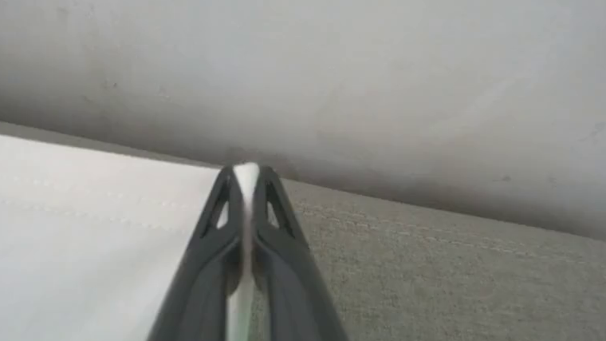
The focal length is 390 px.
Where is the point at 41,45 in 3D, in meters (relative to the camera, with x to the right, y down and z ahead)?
(-0.143, -0.067, 0.192)

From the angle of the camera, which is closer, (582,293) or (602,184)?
(582,293)

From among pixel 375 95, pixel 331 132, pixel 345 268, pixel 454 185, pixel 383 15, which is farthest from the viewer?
pixel 454 185

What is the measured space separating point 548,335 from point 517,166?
109mm

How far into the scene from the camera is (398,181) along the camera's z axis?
11.67 inches

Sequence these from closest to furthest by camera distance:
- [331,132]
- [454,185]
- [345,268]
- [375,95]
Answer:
[345,268], [375,95], [331,132], [454,185]

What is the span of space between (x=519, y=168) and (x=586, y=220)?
0.350 feet

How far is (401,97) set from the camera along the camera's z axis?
0.677ft

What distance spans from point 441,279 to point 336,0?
12.7 centimetres

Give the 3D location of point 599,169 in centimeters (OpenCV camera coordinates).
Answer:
(17.3, -0.1, 25.4)

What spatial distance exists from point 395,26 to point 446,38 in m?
0.022

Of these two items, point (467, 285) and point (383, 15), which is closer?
point (383, 15)

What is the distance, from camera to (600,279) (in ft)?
0.690

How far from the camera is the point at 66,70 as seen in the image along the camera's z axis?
21.1 centimetres

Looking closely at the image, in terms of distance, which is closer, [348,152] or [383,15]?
[383,15]

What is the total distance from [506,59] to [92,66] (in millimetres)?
207

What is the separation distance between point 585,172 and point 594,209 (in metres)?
0.068

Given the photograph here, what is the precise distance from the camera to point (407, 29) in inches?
6.36

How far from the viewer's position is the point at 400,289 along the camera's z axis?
0.589 ft

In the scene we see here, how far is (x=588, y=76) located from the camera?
179 mm

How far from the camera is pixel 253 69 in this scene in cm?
19.5

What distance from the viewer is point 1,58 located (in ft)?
0.674

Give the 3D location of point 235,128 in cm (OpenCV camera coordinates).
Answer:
(-4.4, -2.8, 25.4)
